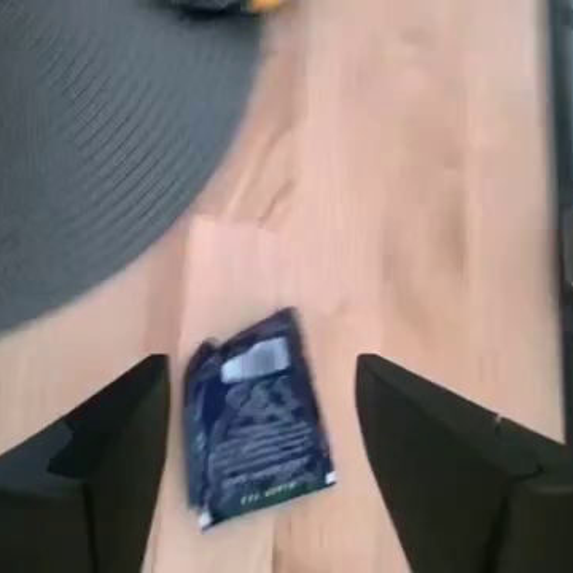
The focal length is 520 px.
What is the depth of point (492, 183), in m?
0.266
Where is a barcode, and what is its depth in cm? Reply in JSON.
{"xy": [263, 360], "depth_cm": 20.3}
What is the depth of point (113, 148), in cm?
21.4
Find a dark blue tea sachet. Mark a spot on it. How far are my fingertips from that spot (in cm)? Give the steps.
Where the fingertips would meet: at (266, 381), depth ≈ 11.0 cm
Dark blue tea sachet: at (258, 456), depth ≈ 19.8 cm
Ahead = object depth − fingertip depth = 19.8 − 11.0 = 8.8 cm
Right of the fingertips ≈ 0.5 cm
Down from the fingertips ≈ 4.4 cm
Distance = √(ahead² + right² + down²) = √(8.8² + 0.5² + 4.4²) = 9.9 cm
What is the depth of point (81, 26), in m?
0.220
